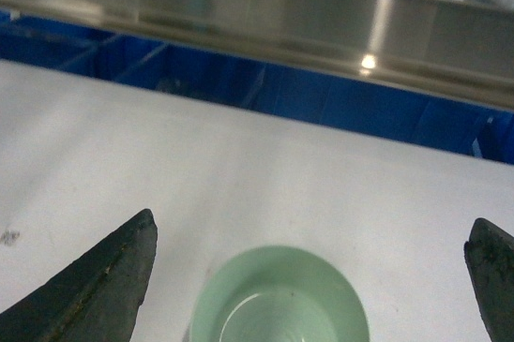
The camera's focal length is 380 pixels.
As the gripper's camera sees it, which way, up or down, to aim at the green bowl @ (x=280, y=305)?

down

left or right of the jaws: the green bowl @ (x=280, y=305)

left

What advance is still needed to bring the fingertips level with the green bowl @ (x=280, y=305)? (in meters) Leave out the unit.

0.117

